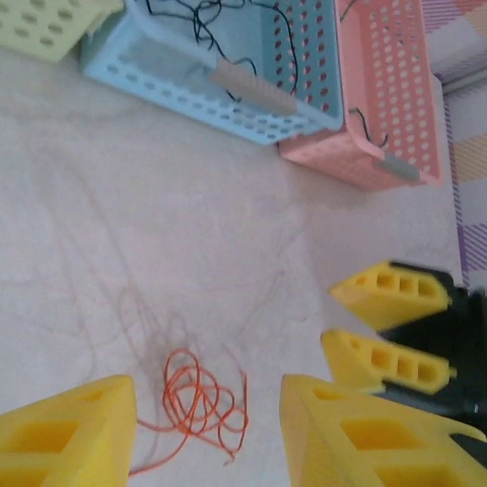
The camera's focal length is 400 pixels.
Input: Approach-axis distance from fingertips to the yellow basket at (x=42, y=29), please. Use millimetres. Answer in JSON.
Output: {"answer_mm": 192}
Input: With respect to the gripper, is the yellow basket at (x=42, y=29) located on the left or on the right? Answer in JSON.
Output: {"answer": "left"}
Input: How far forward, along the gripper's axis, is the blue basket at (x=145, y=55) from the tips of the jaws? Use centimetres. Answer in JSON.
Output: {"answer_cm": 20.7}
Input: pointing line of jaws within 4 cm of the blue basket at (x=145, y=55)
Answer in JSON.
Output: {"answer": false}
